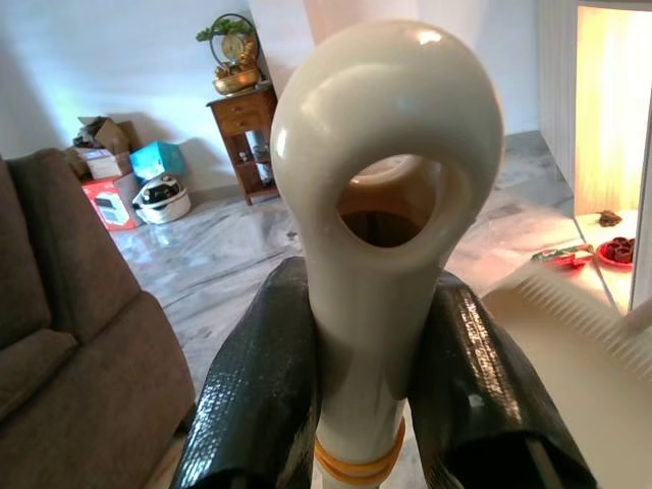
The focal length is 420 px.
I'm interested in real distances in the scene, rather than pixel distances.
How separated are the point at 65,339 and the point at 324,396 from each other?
2.926 ft

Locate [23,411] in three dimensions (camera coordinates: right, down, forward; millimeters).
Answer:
(-543, 300, 737)

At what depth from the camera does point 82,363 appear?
0.807m

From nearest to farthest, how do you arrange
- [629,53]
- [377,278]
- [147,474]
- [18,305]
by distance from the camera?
[377,278] → [18,305] → [147,474] → [629,53]

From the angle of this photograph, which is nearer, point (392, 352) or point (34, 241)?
point (392, 352)

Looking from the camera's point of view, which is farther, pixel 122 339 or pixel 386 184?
pixel 122 339

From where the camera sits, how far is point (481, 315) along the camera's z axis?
2.85 inches

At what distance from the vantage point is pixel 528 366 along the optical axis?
65 mm

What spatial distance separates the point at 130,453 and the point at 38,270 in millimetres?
432

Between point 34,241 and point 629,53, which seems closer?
point 34,241

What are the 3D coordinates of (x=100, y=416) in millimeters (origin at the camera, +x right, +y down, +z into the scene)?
(-454, 345, 821)

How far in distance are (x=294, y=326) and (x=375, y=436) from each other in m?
0.040

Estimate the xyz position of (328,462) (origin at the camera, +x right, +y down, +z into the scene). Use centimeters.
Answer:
(0.0, 5.1, 9.7)

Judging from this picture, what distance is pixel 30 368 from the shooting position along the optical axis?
2.448ft

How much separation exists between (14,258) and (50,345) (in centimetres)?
17.4

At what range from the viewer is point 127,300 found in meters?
0.921

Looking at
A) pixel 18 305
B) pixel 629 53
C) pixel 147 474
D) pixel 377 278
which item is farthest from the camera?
pixel 629 53

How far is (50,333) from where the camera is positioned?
78.5cm

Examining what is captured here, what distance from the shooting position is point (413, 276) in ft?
0.202

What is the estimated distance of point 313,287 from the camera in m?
0.069

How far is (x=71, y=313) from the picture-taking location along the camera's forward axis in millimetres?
816

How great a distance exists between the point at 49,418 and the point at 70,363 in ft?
0.322

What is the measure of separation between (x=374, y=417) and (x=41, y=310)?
903 mm
